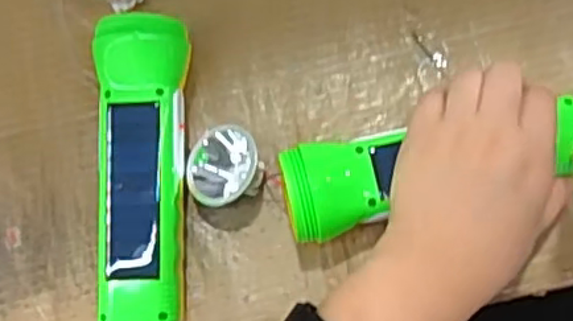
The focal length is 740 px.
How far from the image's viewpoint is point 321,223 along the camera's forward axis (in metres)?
0.369

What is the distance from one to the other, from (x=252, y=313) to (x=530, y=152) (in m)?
0.172

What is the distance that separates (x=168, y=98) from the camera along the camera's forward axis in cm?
39.4

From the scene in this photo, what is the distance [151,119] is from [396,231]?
142 mm

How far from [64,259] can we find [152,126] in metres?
0.094

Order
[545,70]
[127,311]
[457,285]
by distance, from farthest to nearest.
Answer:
[545,70], [127,311], [457,285]

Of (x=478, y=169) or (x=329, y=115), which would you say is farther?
(x=329, y=115)

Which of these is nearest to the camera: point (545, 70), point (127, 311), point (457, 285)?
point (457, 285)

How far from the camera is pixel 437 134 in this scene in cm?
35.7

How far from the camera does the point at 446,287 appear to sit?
0.338 m

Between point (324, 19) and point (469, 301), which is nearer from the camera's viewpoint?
point (469, 301)

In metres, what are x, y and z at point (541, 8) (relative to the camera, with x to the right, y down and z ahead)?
(0.152, -0.090, 0.429)

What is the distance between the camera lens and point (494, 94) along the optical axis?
1.185 feet

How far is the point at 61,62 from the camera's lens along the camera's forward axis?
1.433ft

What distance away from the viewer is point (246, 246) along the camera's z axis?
41.4 centimetres

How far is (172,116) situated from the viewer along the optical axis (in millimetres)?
395

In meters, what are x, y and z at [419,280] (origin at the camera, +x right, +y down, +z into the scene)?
(0.061, 0.055, 0.336)

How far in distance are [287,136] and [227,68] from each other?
0.180 ft

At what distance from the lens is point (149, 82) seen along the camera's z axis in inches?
15.43

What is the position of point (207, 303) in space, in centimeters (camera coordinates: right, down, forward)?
(-4.3, 7.8, 40.8)

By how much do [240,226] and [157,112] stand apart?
8.0cm

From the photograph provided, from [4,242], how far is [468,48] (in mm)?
287

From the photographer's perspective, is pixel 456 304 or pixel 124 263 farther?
pixel 124 263
